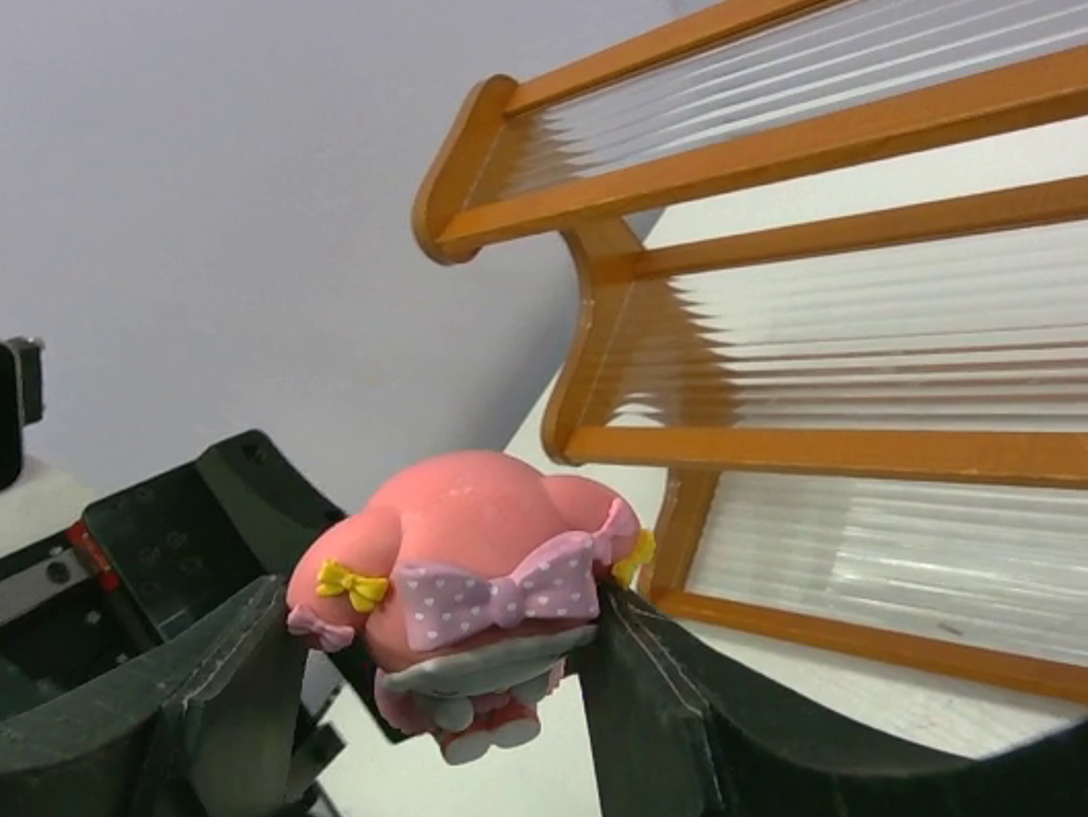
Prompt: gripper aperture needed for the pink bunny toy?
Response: 1.5 inches

